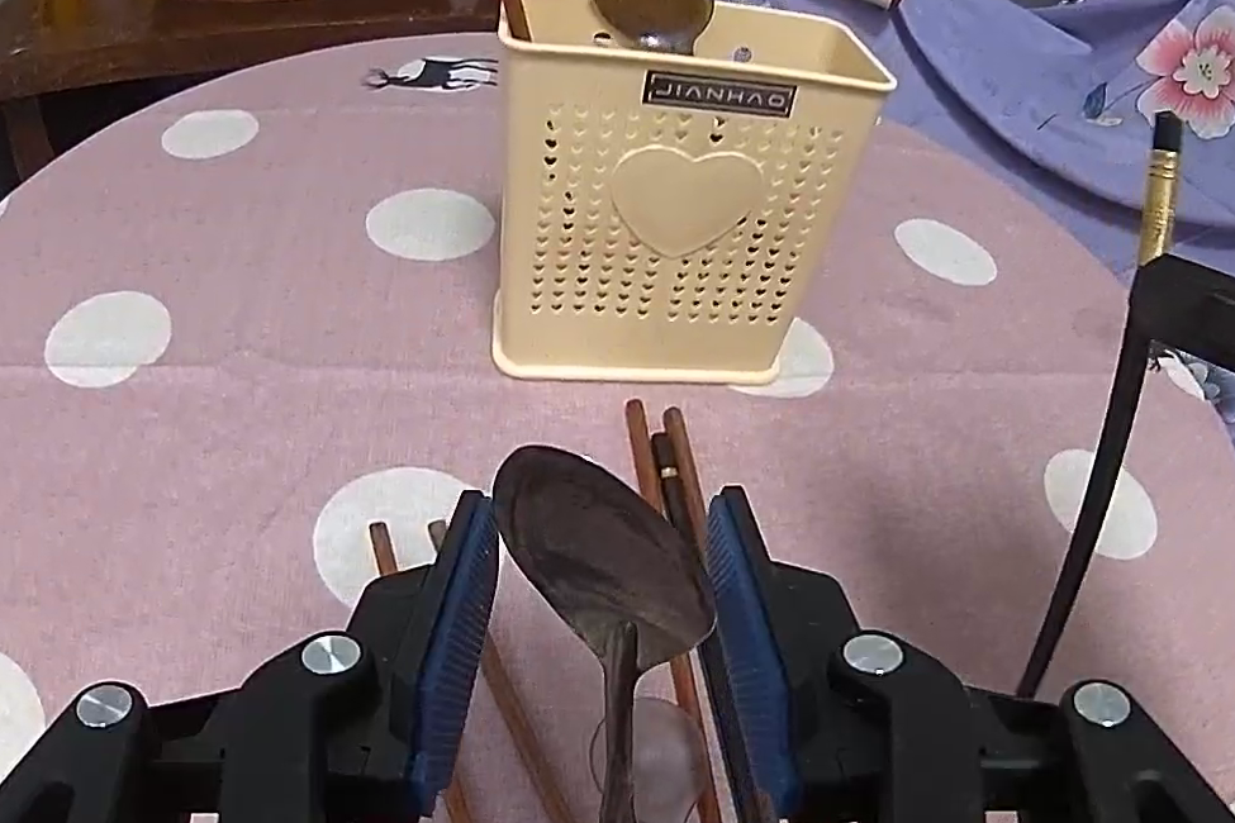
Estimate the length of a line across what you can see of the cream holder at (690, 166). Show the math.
Real size: about 13.0 cm
Opposite edges: (504, 179), (847, 194)
Apparent size = sqrt((847 - 504)^2 + (194 - 179)^2) = 343 px
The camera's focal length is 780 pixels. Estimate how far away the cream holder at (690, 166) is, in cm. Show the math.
Distance = focal length * real size / apparent size = 780 * 13.0 / 343 = 29.6 cm
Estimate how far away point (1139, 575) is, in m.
0.284
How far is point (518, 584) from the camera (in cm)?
26.2
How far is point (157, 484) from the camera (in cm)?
26.6
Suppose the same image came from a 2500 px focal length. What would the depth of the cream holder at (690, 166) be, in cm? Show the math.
Distance = focal length * real size / apparent size = 2500 * 13.0 / 343 = 94.8 cm
